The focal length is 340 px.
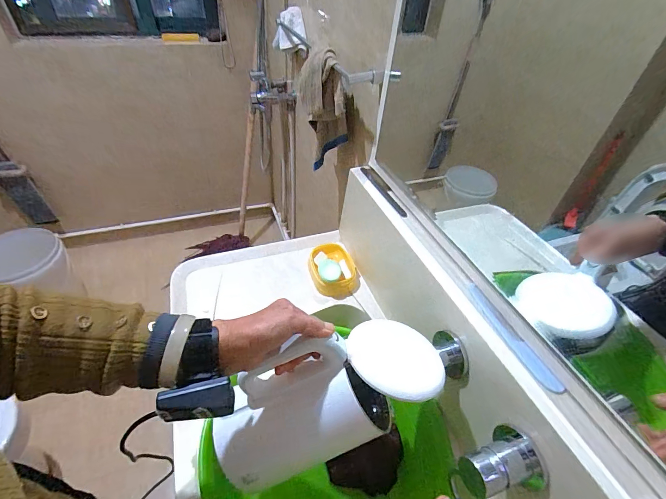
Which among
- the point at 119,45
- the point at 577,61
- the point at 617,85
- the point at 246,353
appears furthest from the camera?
the point at 577,61

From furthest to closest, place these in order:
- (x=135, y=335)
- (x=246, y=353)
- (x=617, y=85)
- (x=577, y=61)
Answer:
(x=577, y=61) > (x=617, y=85) > (x=246, y=353) > (x=135, y=335)

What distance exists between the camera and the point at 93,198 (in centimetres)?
187.4

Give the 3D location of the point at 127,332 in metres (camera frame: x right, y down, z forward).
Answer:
(-0.194, 0.078, 0.312)

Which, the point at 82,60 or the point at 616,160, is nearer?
the point at 82,60

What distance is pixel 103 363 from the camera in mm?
301

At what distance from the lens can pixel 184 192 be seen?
2.03m

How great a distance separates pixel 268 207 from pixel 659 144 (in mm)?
1971

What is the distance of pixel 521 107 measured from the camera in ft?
6.57

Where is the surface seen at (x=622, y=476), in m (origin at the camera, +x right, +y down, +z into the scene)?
(0.284, 0.223, 0.335)

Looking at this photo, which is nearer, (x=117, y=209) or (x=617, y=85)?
(x=617, y=85)

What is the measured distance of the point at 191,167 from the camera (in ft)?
6.42

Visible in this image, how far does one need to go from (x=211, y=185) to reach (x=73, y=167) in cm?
68.1

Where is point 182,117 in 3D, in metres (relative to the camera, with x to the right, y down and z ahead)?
(-0.796, -0.698, 1.746)

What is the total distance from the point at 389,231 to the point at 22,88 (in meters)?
1.59

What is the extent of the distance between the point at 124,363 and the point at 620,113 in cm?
208.3

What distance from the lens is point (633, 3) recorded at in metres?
1.46

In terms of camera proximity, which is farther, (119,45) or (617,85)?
(617,85)

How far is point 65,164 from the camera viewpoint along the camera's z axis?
1.68 m

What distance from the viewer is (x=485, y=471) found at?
38.1 centimetres

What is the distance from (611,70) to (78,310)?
2220 millimetres

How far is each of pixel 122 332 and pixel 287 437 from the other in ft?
0.82

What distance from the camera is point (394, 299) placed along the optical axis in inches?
30.36
